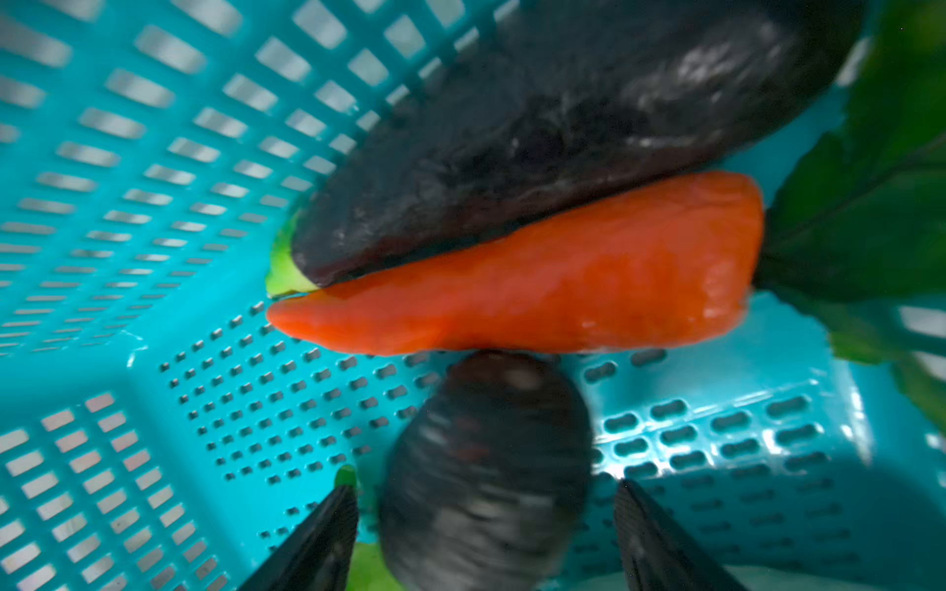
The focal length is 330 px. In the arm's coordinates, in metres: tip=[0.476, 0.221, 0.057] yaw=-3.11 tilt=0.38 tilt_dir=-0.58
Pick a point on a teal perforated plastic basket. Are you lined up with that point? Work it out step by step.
Teal perforated plastic basket: pixel (182, 425)
Going straight down, the gripper lands at: (477, 499)
Gap right in the picture ≈ -0.177 m
Gap up in the picture ≈ -0.029 m, ignoring height (the point only appears above the landing spot because of the viewpoint)
Picture right, in the arm's axes = (cos(yaw), sin(yaw)) = (cos(-3.11), sin(-3.11)) = (-1.000, -0.032)
Picture up, in the arm's axes = (-sin(yaw), cos(yaw)) = (0.032, -1.000)
Move = gap right × picture right + gap up × picture up = -0.177 × (-1.000, -0.032) + (-0.029) × (0.032, -1.000) = (0.176, 0.035) m
Target = tip + move = (0.476, 0.221) + (0.176, 0.035) = (0.652, 0.256) m
Distance to move = √(0.176² + 0.035²) = 0.179 m
Lined up (within 0.02 m)? 0.179 ≥ 0.02, so no
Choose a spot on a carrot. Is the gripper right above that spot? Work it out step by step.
Carrot: pixel (632, 272)
Going straight down, the gripper lands at: (477, 499)
Gap right in the picture ≈ 0.034 m
Gap up in the picture ≈ 0.062 m
Picture right, in the arm's axes = (cos(yaw), sin(yaw)) = (cos(-3.11), sin(-3.11)) = (-1.000, -0.032)
Picture up, in the arm's axes = (-sin(yaw), cos(yaw)) = (0.032, -1.000)
Move = gap right × picture right + gap up × picture up = 0.034 × (-1.000, -0.032) + 0.062 × (0.032, -1.000) = (-0.032, -0.063) m
Target = tip + move = (0.476, 0.221) + (-0.032, -0.063) = (0.444, 0.158) m
Distance to move = √((-0.032)² + (-0.063)²) = 0.071 m
Lined up (within 0.02 m)? 0.071 ≥ 0.02, so no
